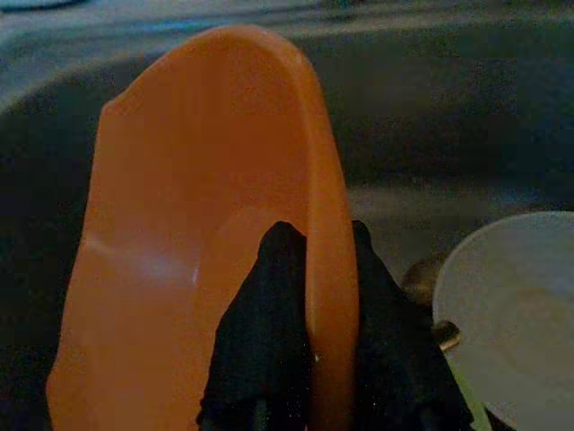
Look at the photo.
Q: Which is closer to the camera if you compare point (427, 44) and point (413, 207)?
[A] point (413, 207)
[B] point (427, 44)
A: [B]
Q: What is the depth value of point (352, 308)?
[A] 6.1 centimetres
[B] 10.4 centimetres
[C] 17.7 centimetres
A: [A]
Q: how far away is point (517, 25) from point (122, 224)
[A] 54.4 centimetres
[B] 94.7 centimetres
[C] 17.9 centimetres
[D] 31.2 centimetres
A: [D]
